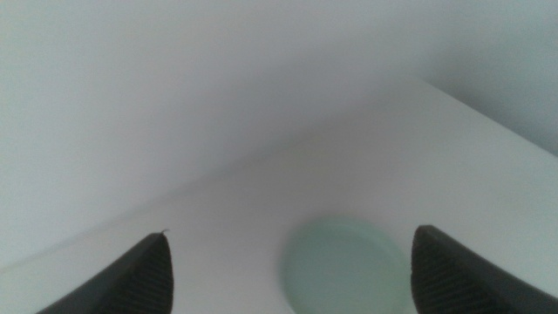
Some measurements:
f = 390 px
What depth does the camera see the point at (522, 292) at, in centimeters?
7.8 cm
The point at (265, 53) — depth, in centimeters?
64.9 cm
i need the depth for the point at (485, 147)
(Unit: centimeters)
74.4 cm
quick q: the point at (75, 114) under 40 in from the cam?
Yes
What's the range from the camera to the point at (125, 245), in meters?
0.635 m
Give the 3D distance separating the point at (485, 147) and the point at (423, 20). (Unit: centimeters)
28.7 cm
